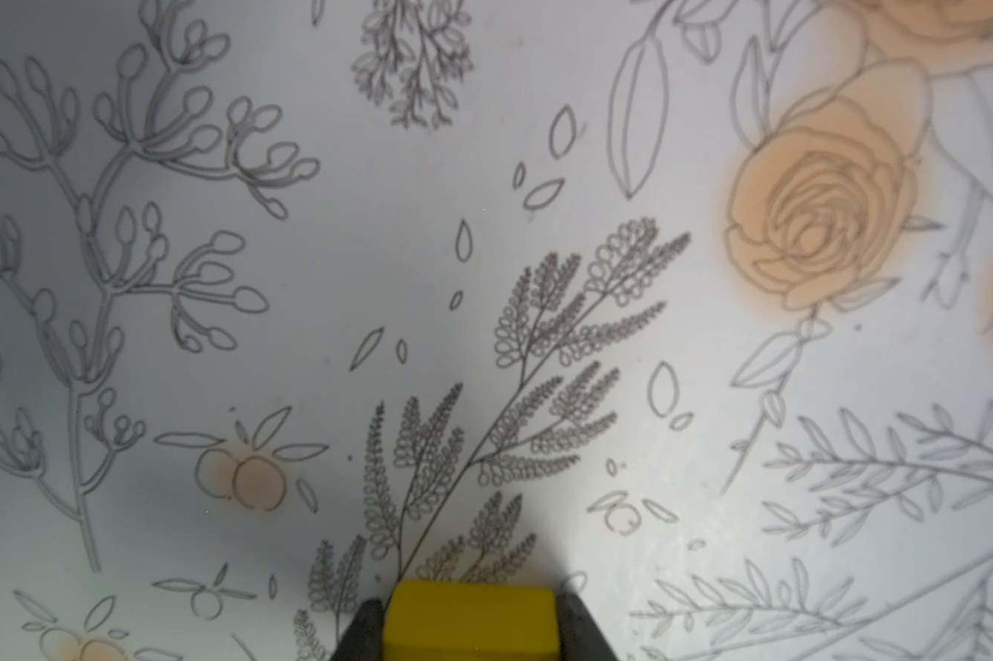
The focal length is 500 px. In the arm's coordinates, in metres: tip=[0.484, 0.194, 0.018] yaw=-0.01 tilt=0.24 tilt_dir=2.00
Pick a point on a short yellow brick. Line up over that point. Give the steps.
Short yellow brick: at (468, 638)
Spot straight below the gripper: (468, 626)
Error right in the picture ≈ 0.001 m
Error up in the picture ≈ 0.007 m (as if seen from straight overhead; perspective puts the point's pixel below the landing spot)
Picture right, in the arm's axes = (cos(yaw), sin(yaw)) = (cos(-0.01), sin(-0.01)) = (1.000, -0.010)
Picture up, in the arm's axes = (-sin(yaw), cos(yaw)) = (0.010, 1.000)
Move = error right * picture right + error up * picture up = 0.001 * (1.000, -0.010) + 0.007 * (0.010, 1.000) = (0.001, 0.007) m
New position = tip + move = (0.484, 0.194) + (0.001, 0.007) = (0.485, 0.201) m
Distance to move = sqrt(0.001^2 + 0.007^2) = 0.007 m
Lined up already (within 0.02 m)? 0.007 < 0.02, so yes
